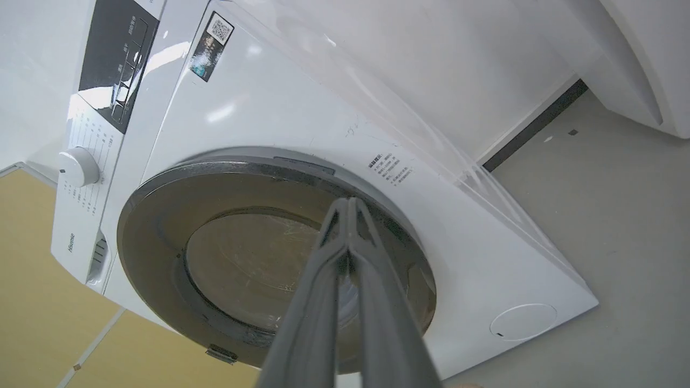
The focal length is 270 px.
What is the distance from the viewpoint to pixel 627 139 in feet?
1.824

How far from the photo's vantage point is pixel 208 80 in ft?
0.948

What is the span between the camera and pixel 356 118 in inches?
11.68

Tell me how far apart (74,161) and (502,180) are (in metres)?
0.965

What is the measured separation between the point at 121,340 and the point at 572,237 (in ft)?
4.492

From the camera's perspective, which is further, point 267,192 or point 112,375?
point 112,375

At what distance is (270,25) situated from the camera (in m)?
0.291

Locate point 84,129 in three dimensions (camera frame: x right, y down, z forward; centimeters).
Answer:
(-35.2, -8.5, 34.7)

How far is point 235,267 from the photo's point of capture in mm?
503

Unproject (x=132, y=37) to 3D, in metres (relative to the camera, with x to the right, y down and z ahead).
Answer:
(-0.230, -0.167, 0.279)

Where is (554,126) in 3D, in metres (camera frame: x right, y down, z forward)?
(0.603, -0.186, 0.745)

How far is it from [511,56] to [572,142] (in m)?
0.274

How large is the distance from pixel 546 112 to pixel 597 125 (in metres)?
0.146

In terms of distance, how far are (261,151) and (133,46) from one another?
177 millimetres

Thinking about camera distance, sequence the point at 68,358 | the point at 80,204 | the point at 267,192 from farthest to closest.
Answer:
the point at 68,358 → the point at 80,204 → the point at 267,192

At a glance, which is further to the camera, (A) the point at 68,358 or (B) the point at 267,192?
(A) the point at 68,358

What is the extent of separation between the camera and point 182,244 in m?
0.409

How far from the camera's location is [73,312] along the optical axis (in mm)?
802

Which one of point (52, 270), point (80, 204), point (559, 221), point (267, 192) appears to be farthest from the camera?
point (52, 270)

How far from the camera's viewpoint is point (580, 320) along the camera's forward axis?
0.460m

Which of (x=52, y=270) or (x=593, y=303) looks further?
(x=52, y=270)

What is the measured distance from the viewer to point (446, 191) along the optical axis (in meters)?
0.338

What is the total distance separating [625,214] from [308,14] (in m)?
0.832
